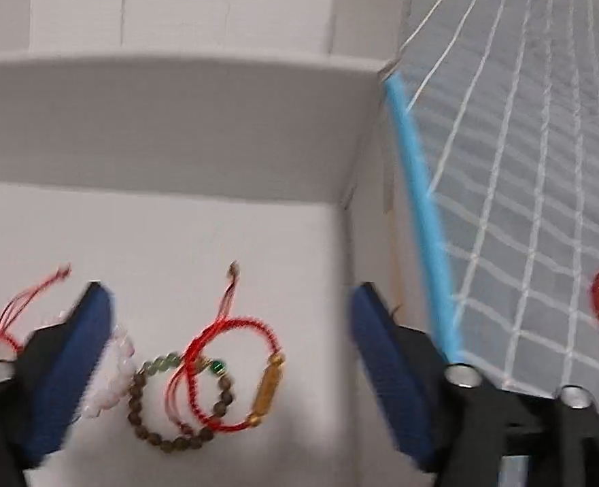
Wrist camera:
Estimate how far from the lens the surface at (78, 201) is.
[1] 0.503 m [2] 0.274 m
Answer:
2
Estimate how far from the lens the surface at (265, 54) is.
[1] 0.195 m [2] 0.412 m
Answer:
1
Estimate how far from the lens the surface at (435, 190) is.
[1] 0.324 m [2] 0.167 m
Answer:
1
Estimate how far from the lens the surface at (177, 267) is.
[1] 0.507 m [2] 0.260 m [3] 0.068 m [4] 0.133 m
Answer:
2
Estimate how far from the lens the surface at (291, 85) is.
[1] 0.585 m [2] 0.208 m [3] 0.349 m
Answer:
2
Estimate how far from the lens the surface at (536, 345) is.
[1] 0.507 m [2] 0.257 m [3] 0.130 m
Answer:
2
